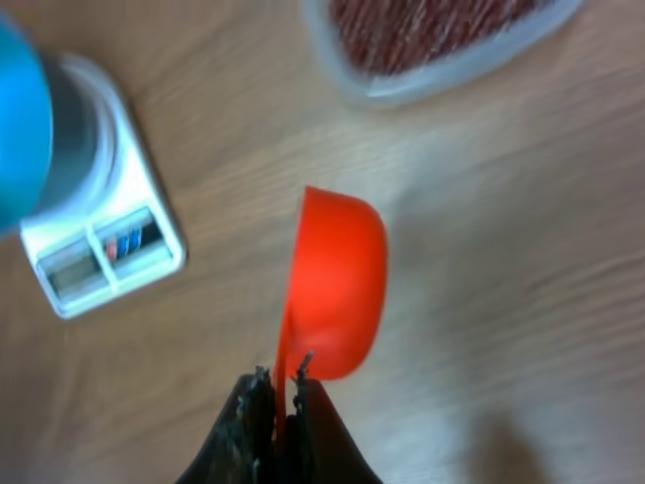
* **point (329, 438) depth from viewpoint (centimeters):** 6.6
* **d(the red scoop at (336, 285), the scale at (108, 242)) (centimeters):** 32.5
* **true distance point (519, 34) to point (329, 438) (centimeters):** 25.5
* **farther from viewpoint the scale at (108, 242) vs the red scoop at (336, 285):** scale
